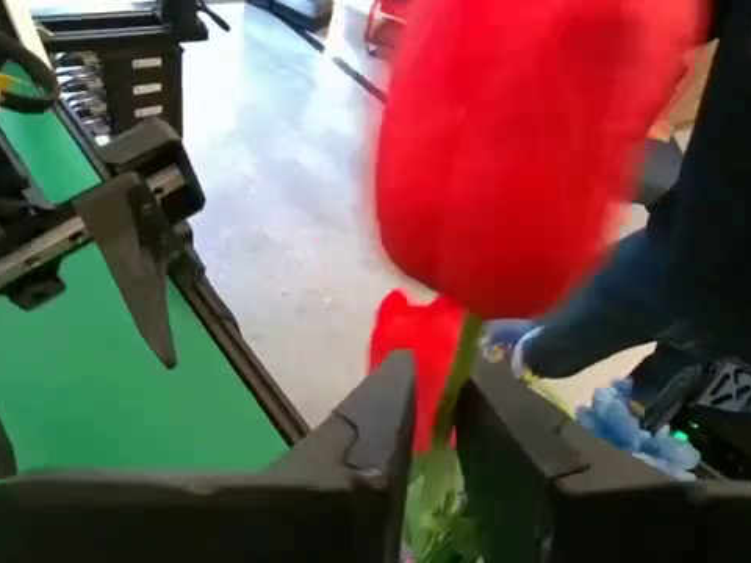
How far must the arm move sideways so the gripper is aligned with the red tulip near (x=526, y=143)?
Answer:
right by 9mm
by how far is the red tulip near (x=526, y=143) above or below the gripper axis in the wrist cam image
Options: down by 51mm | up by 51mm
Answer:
up by 51mm
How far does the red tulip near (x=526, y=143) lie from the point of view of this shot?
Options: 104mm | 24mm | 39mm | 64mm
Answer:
64mm
